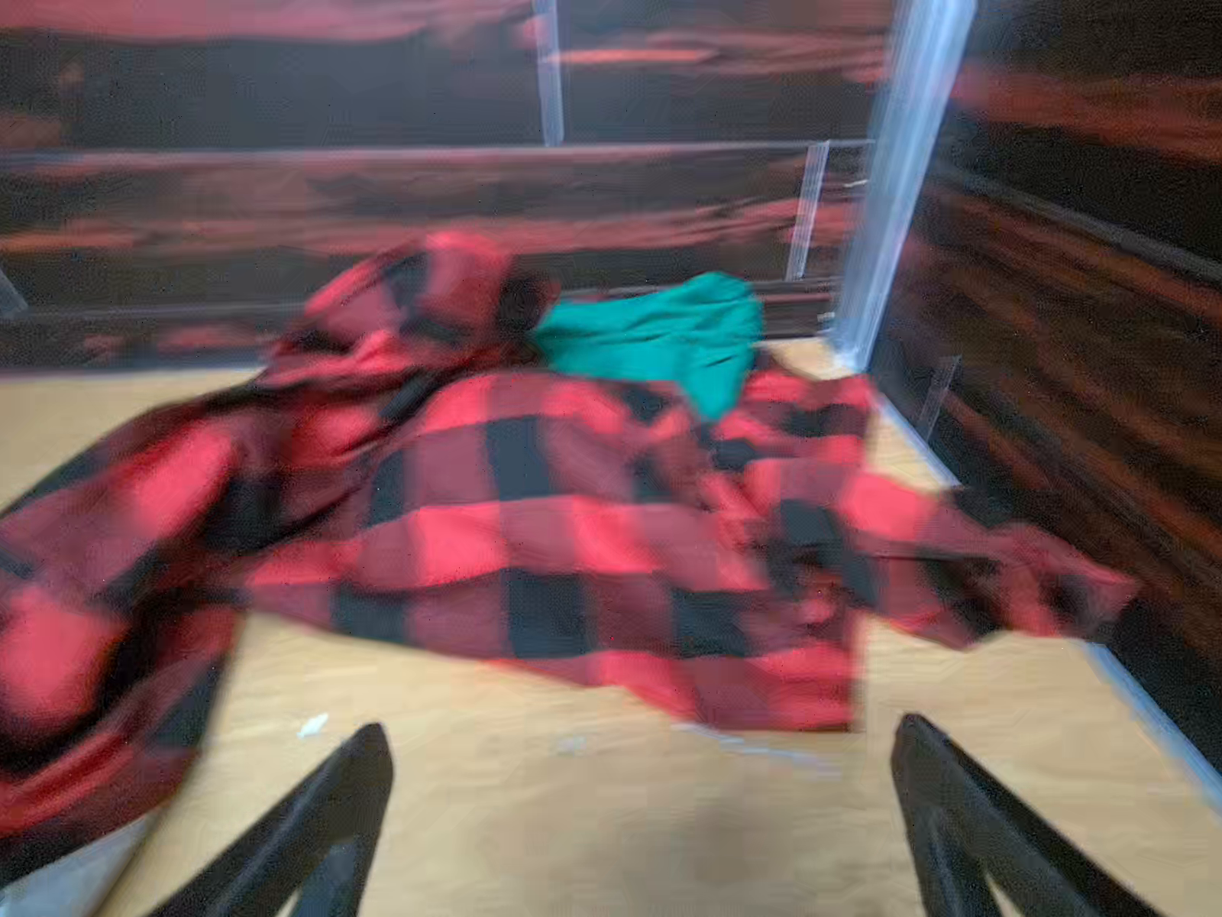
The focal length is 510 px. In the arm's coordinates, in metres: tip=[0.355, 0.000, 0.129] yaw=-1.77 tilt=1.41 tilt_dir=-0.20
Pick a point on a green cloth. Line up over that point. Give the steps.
Green cloth: pixel (680, 335)
Where the gripper would land: below the image
Gap right in the image ≈ 0.044 m
Gap up in the image ≈ 0.336 m
Image right, in the arm's axes = (cos(yaw), sin(yaw)) = (cos(-1.77), sin(-1.77)) = (-0.198, -0.980)
Image up, in the arm's axes = (-sin(yaw), cos(yaw)) = (0.980, -0.198)
Move = gap right × image right + gap up × image up = 0.044 × (-0.198, -0.980) + 0.336 × (0.980, -0.198) = (0.321, -0.110) m
Goal = tip + move = (0.355, 0.000) + (0.321, -0.110) = (0.676, -0.110) m
Distance to move = √(0.321² + (-0.110)²) = 0.339 m
Lined up before the move (within 0.02 m)? 0.339 ≥ 0.02, so no
